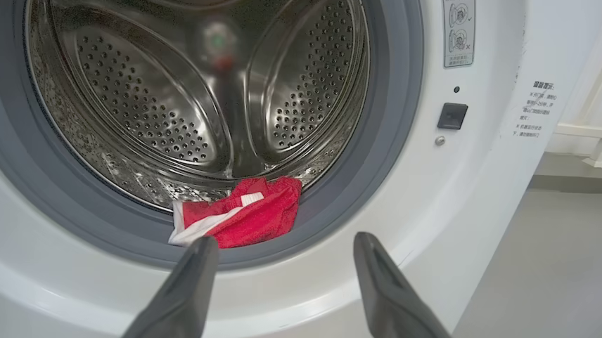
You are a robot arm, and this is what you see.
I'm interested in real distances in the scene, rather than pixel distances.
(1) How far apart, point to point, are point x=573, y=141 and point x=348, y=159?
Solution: 67.0 inches
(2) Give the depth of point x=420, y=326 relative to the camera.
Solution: 2.7 inches
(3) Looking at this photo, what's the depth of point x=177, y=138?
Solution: 24.8 inches
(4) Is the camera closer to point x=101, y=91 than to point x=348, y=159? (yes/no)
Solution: No
